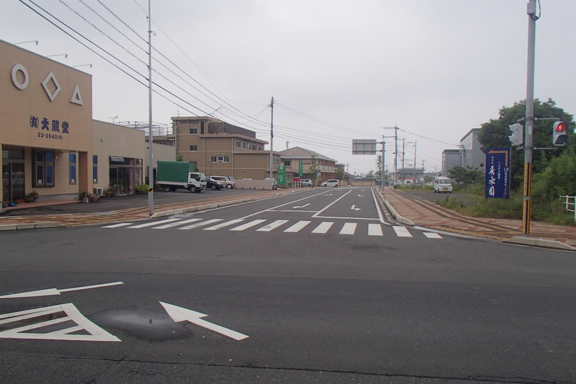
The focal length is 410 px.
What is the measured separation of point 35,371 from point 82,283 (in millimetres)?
3589

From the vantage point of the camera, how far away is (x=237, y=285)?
7.21 m

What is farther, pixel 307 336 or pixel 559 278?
pixel 559 278

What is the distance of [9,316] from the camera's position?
18.2 ft

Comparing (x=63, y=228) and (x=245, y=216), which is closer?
(x=63, y=228)

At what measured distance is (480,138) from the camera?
138 feet

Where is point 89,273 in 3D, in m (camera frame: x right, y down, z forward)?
(-3.89, 1.60, 8.11)

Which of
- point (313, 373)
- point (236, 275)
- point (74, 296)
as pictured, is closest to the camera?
point (313, 373)

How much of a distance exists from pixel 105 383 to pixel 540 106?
130ft

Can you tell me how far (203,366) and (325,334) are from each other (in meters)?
1.54

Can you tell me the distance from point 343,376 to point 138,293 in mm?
4047

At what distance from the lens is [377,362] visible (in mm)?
4238

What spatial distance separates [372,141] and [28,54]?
42821 millimetres

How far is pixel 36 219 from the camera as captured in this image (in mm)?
17172

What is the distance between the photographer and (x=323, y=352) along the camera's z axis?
447 centimetres

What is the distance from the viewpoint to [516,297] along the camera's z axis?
22.2ft

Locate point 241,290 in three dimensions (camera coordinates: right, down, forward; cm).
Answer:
(-78, 165, 695)

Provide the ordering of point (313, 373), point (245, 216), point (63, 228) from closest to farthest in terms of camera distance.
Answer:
point (313, 373), point (63, 228), point (245, 216)

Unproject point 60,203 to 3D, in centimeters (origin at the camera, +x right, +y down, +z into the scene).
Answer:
(-1328, 70, 2420)

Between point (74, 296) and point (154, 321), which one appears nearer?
point (154, 321)

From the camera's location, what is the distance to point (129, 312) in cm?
573

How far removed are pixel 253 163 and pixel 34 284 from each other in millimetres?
63788

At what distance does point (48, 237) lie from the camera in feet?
42.8
